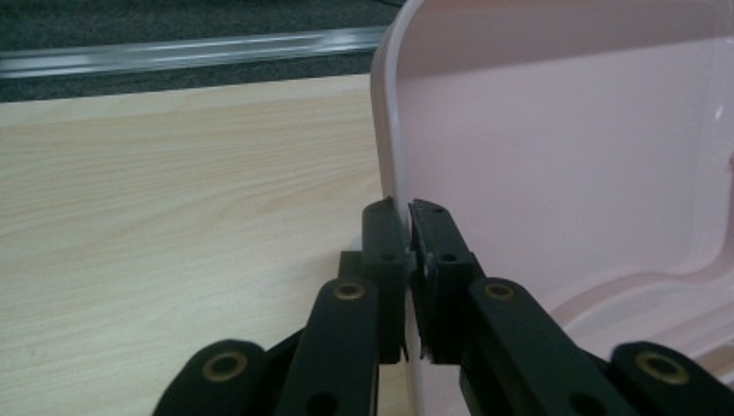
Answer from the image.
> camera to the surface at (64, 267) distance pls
~24.4 cm.
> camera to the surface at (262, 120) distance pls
~30.7 cm.
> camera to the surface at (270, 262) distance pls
~27.0 cm.
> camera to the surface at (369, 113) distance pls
~32.9 cm.
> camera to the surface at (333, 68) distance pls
~116.7 cm.
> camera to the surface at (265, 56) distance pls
~113.1 cm.
